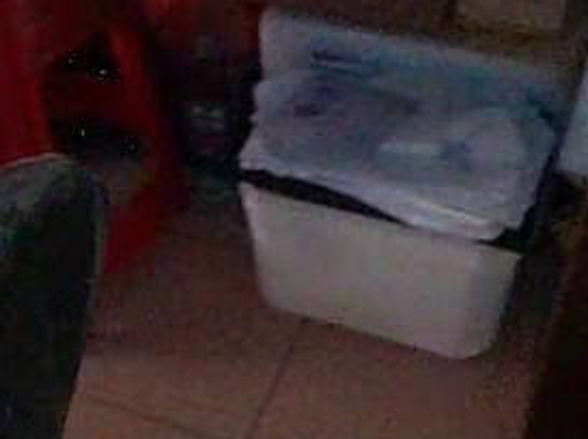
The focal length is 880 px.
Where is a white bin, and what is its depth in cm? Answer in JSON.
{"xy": [395, 282], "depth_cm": 95.8}
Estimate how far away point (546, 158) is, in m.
0.916
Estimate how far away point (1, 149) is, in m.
0.896
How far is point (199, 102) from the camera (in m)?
1.220
